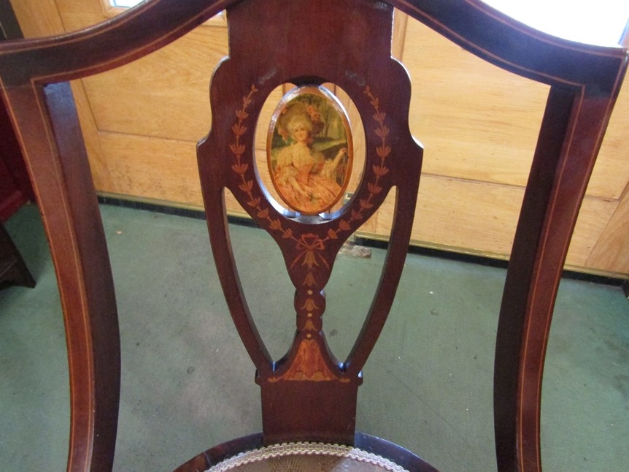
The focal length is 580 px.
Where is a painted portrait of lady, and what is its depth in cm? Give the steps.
Pixel: (309, 150)
Edge pixels: (308, 88), (312, 213)
Apparent size = √((312 - 308)² + (213 - 88)²) = 125 px
True size ≈ 11.0 cm
Distance = focal length · true size / apparent size = 580 · 11.0 / 125 = 51.0 cm
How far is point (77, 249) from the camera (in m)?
0.534
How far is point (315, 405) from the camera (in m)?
0.676
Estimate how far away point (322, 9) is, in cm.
45.1
